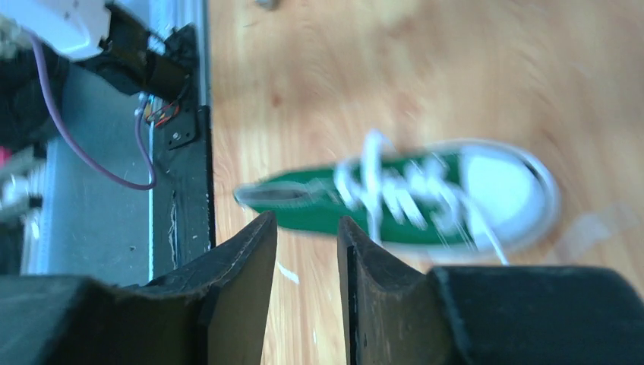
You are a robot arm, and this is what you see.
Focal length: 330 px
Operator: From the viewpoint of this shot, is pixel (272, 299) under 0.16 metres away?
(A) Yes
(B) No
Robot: B
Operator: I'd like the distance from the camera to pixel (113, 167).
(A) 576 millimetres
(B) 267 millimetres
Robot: A
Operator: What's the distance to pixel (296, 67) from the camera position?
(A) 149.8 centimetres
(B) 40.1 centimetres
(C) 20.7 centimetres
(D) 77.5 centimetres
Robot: B
